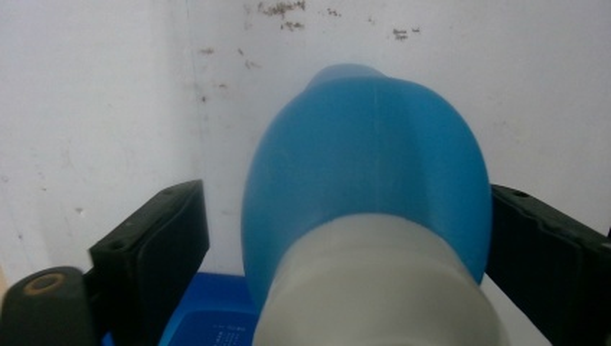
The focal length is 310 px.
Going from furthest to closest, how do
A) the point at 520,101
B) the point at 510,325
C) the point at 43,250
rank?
the point at 43,250, the point at 510,325, the point at 520,101

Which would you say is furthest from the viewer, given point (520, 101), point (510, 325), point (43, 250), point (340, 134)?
point (43, 250)

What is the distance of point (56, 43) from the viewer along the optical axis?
8.57 inches

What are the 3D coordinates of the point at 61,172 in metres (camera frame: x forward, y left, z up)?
(0.251, 0.198, 0.001)

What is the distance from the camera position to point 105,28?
21.1 cm

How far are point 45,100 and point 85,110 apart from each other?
32 millimetres

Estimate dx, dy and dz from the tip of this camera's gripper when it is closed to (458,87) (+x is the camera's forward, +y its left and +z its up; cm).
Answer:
(8.8, -9.0, 6.3)

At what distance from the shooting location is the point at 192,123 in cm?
22.7

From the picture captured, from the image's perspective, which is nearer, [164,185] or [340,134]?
[340,134]

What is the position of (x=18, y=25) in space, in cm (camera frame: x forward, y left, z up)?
(21.6, 20.0, 10.3)

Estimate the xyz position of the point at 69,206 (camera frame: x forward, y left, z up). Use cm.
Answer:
(26.1, 19.8, -2.8)

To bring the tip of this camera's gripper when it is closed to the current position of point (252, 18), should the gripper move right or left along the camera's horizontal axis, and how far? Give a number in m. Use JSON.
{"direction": "left", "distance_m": 0.044}

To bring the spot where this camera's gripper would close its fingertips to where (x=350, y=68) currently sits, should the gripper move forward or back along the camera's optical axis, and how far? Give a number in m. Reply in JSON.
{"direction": "forward", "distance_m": 0.090}

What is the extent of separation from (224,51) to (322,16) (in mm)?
68

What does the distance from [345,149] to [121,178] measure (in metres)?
0.232

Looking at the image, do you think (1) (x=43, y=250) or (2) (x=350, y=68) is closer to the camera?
(2) (x=350, y=68)

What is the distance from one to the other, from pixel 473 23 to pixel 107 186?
0.288 m

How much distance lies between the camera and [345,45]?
201mm

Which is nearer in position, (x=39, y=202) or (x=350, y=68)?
(x=350, y=68)

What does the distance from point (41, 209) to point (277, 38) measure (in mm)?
247

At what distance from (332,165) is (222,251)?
211mm

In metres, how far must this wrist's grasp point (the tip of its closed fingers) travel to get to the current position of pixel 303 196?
0.041

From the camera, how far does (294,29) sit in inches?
7.89

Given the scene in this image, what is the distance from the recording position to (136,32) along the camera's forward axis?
210mm

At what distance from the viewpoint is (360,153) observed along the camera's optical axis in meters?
0.074

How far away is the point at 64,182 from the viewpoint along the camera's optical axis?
0.254 metres

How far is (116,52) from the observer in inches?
8.48
